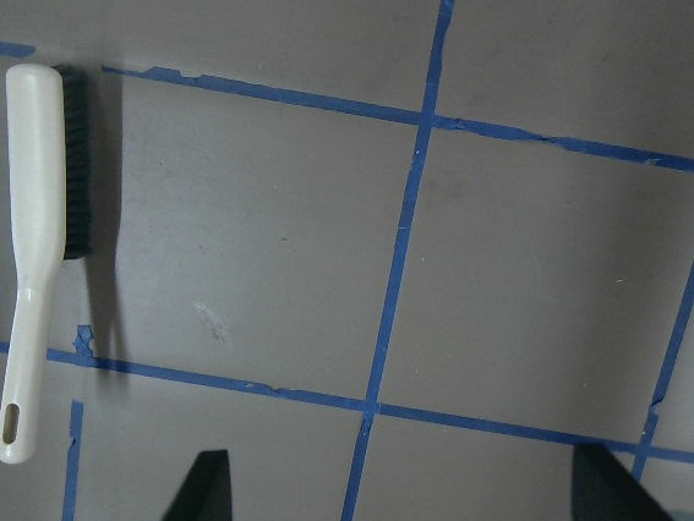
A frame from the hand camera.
1. Depth to the spot at pixel (198, 239), please. Reply in plain English.
That's 45.6 centimetres.
2. Depth to the spot at pixel (627, 34), please. Reply in plain English.
That's 41.5 centimetres.
3. Depth to the spot at pixel (224, 477), please. Reply in plain English.
That's 14.0 centimetres.
4. Depth to the spot at pixel (213, 26), please. Reply in plain English.
That's 42.3 centimetres.
5. Depth to the spot at pixel (329, 262), please. Reply in plain English.
That's 45.6 centimetres.
